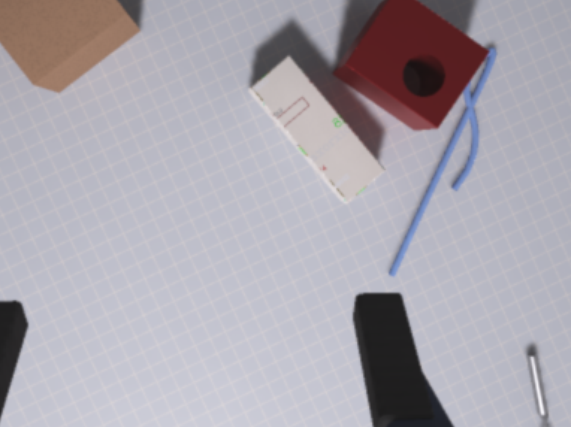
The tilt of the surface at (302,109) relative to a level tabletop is 0 deg.
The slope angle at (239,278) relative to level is 0 deg.
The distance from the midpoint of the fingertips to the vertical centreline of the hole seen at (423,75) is 134 millimeters.
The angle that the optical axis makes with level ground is 83 deg.
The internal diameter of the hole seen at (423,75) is 23 millimeters.
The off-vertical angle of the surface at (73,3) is 90 deg.
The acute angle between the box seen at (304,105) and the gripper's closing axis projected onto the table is 50 deg.
